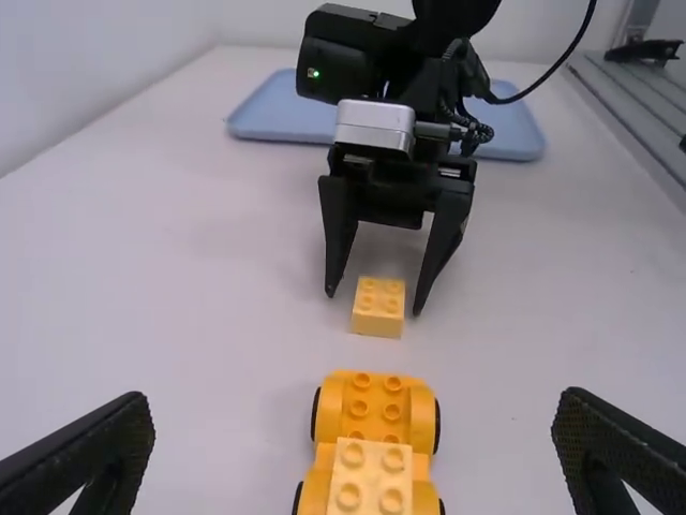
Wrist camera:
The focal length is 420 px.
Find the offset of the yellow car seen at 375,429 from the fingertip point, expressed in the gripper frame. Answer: 1.1 cm to the right / 8.5 cm down / 7.2 cm forward
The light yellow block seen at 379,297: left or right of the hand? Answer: right
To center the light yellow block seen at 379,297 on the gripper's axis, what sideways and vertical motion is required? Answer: 1.7 cm to the right / 6.6 cm down
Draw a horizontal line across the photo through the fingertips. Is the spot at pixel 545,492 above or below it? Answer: below
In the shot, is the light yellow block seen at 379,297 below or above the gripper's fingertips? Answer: above
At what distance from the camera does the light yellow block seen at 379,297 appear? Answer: approx. 26.9 cm
